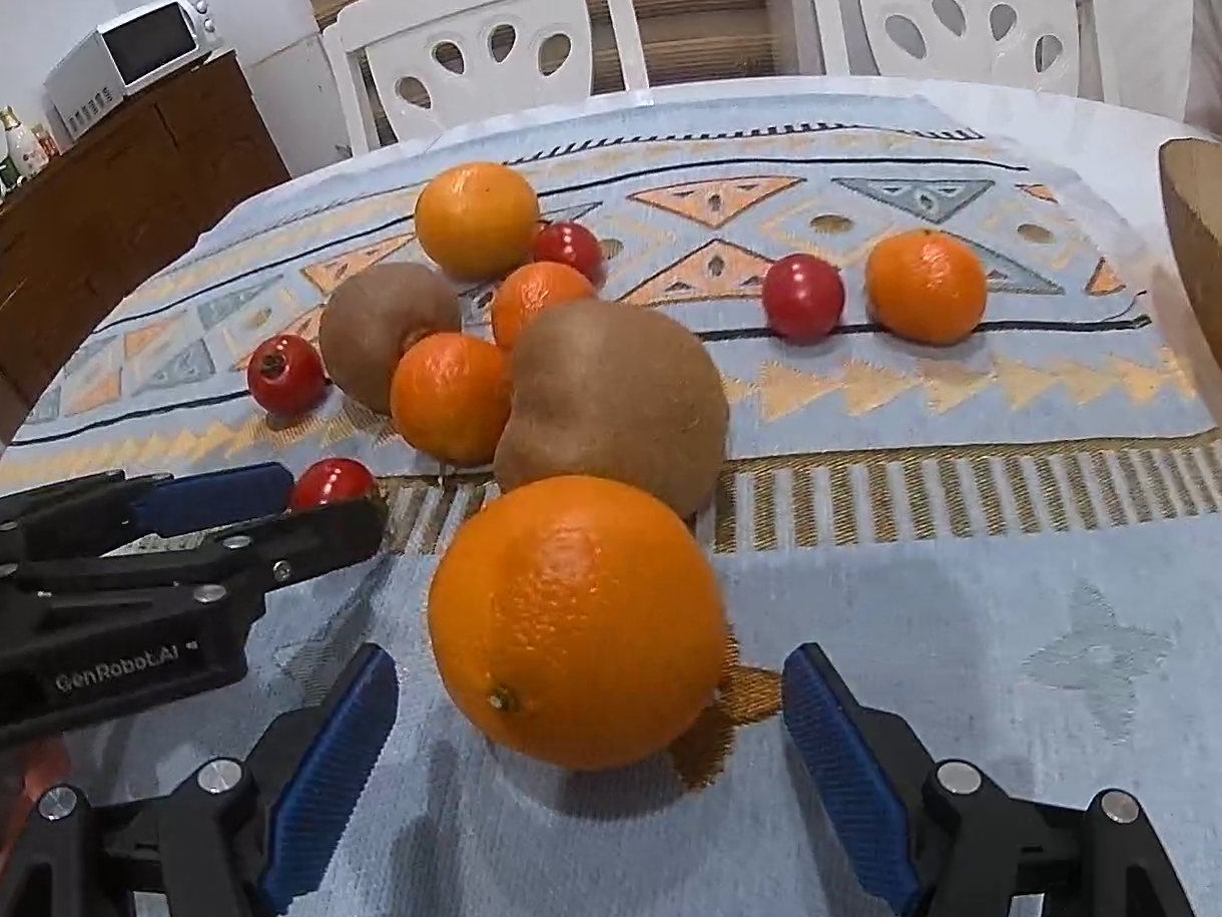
With x counting up from the image's left edge, would assigning the big orange located at (576,607)'s x to the tomato located at (804,295) by mistake give an x that is too small or too large?
too small
Taking x to grow rightward, would the offset dx = x_object - x_centre for the tomato located at (804,295) be positive or negative?
positive
In top-left-origin pixel coordinates, is the y of the big orange located at (576,607) minus the y of the tomato located at (804,295) positive or negative?
positive
Placing a thin print of this photo face up on a lightbox and looking down, which side would the microwave located at (164,41) appear on: left or right?
left
If the camera's far clipping plane were pulled steadily inward, which of the big orange located at (576,607) or the tomato located at (804,295) would get clipped first?
the tomato
If the photo is cropped starting at the lower edge, would the tomato located at (804,295) be removed before the big orange located at (576,607)?
no
